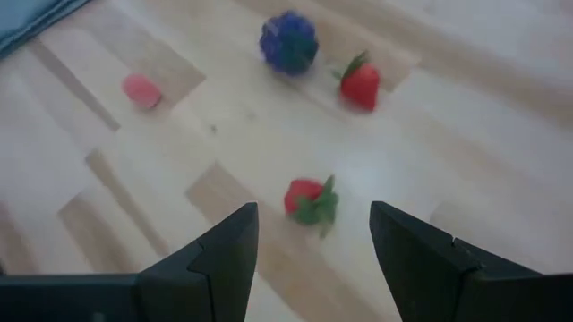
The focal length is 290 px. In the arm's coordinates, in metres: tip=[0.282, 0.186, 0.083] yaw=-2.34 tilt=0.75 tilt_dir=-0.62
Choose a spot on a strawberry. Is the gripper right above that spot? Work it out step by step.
Strawberry: at (361, 77)
Where the gripper would land: (321, 243)
Gap right in the image ≈ 0.035 m
Gap up in the image ≈ 0.120 m
Image right, in the arm's axes = (cos(yaw), sin(yaw)) = (cos(-2.34), sin(-2.34)) = (-0.696, -0.718)
Image up, in the arm's axes = (-sin(yaw), cos(yaw)) = (0.718, -0.696)
Move = gap right * image right + gap up * image up = 0.035 * (-0.696, -0.718) + 0.120 * (0.718, -0.696) = (0.062, -0.109) m
Target = tip + move = (0.282, 0.186) + (0.062, -0.109) = (0.344, 0.077) m
Length of the move = sqrt(0.062^2 + (-0.109)^2) = 0.125 m
Lined up (within 0.02 m)? 0.125 >= 0.02, so no
